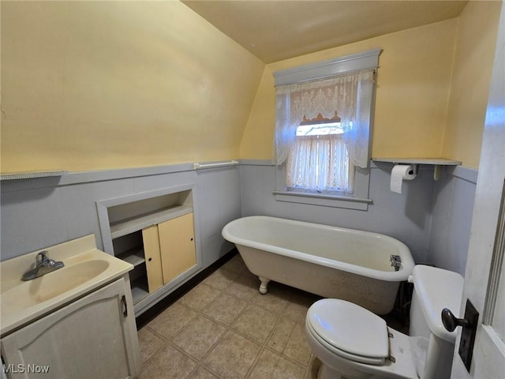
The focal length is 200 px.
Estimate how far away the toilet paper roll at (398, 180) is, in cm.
171.9
